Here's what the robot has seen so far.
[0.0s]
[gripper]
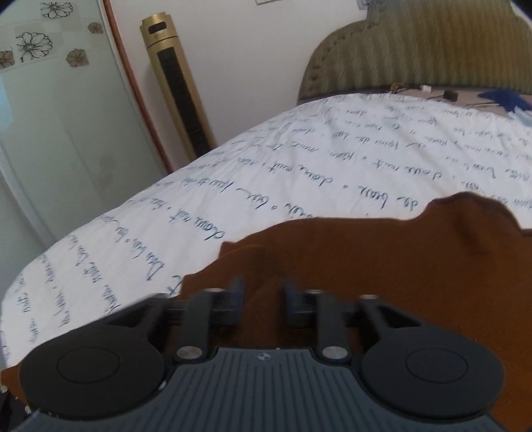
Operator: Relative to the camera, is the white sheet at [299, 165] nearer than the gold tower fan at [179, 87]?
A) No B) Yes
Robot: B
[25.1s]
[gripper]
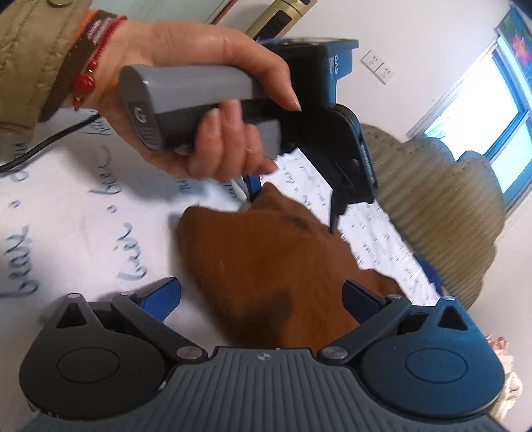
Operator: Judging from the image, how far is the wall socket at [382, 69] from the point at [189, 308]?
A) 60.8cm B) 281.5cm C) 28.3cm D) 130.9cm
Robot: D
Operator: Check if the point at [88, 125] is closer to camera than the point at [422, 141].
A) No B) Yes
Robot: B
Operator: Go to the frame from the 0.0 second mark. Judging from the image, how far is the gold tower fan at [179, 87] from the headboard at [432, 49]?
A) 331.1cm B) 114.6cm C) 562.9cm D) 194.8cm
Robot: B
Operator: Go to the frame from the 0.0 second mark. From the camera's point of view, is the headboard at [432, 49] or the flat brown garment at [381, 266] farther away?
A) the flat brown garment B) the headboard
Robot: B
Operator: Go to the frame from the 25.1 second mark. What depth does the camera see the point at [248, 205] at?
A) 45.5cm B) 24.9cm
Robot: B
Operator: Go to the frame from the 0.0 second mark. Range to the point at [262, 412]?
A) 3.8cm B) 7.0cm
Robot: A
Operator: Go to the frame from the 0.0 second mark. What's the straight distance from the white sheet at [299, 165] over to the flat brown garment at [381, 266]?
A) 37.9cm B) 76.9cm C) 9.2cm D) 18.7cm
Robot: D
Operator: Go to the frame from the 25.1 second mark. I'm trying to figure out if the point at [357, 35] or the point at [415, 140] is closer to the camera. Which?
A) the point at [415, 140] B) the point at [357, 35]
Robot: B
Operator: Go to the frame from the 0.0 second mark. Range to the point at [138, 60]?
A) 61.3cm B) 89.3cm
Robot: B
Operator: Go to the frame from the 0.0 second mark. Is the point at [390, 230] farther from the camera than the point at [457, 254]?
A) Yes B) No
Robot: A
